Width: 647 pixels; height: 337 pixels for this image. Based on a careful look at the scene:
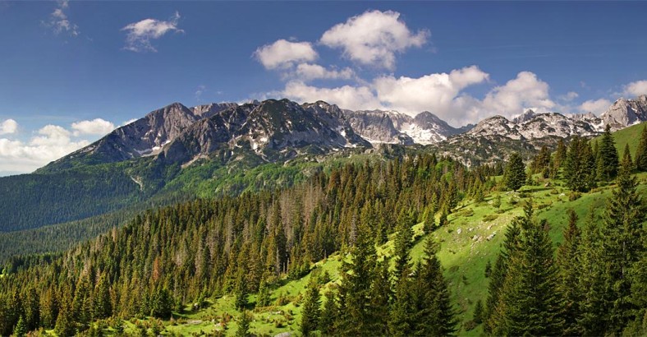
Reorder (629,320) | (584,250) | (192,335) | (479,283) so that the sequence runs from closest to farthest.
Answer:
(629,320) < (584,250) < (479,283) < (192,335)

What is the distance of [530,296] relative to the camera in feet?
125

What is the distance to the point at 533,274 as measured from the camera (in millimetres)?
38281

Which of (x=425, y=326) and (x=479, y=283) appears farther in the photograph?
(x=479, y=283)

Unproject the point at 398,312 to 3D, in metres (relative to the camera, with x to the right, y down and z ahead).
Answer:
(8.22, 15.77, 40.81)

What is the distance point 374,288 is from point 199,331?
48.3 metres

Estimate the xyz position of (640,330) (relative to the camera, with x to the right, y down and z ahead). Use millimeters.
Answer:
(28596, 14538, 33594)

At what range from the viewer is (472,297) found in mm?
58406

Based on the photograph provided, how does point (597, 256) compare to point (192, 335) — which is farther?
point (192, 335)

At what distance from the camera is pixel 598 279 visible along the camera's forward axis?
39875 millimetres

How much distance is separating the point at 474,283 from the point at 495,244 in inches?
415

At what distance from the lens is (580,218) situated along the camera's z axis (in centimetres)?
6359

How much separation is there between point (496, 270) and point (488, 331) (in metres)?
8.94

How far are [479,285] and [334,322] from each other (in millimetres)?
27330

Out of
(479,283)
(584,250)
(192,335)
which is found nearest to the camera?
(584,250)

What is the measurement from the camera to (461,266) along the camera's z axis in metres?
68.5

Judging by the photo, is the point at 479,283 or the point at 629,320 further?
the point at 479,283

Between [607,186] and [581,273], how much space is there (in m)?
47.1

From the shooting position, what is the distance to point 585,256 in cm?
4291

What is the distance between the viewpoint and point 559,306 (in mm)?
38188

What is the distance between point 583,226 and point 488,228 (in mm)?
16816

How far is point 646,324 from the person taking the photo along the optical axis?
1293 inches

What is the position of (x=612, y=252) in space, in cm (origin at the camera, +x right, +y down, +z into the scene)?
(3164, 923, 4088)
